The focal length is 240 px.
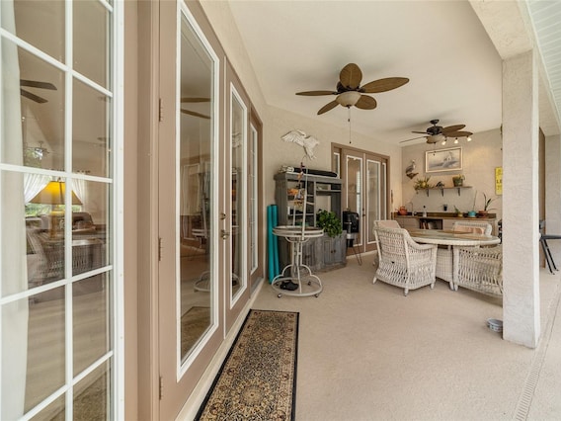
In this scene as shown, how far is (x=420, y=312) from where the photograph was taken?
2674 mm

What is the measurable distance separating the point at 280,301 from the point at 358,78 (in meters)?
2.69

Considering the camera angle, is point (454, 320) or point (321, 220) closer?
point (454, 320)

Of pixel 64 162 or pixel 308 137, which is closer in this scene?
pixel 64 162

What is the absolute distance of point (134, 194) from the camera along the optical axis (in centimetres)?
106

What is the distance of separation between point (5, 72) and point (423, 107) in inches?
201

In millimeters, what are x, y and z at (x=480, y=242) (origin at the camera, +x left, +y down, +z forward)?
(-2521, 405, 3104)

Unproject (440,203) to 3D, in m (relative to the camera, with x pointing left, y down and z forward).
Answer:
(-4.08, -0.19, 6.29)

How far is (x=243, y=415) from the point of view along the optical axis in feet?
4.45

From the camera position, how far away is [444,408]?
4.64ft

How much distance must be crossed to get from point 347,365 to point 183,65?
226 centimetres

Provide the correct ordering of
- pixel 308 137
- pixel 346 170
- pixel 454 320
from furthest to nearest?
pixel 346 170 → pixel 308 137 → pixel 454 320

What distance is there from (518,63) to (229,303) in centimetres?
316

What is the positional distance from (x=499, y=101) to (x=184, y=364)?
18.4 feet

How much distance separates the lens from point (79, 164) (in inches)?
33.7

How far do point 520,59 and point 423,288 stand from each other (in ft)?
9.09

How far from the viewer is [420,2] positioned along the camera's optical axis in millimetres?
2083

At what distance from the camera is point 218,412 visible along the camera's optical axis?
4.50 ft

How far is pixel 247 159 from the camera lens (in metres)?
2.93

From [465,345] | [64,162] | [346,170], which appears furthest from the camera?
[346,170]

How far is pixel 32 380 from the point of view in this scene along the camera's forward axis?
715 millimetres

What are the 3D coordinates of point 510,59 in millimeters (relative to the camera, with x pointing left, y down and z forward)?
(-1941, -1274, 2083)

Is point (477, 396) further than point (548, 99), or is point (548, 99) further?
point (548, 99)
